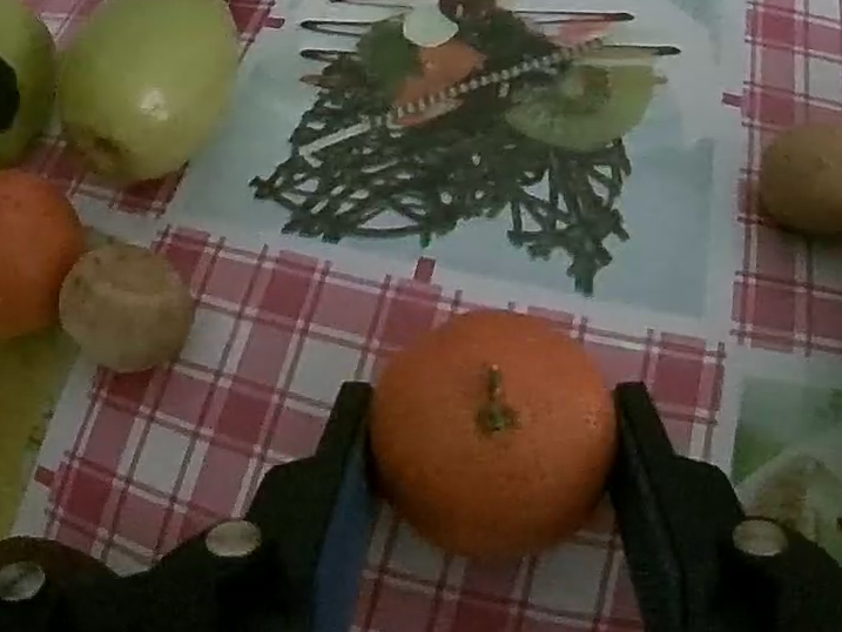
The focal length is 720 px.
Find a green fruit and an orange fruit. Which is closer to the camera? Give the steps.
Green fruit: at (147, 72), depth: about 13.3 cm
Orange fruit: at (492, 417), depth: about 9.7 cm
Comparison: 9.7 < 13.3
Answer: orange fruit
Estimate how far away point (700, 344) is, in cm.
13.6
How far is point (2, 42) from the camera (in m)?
0.143
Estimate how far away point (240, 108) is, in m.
0.168
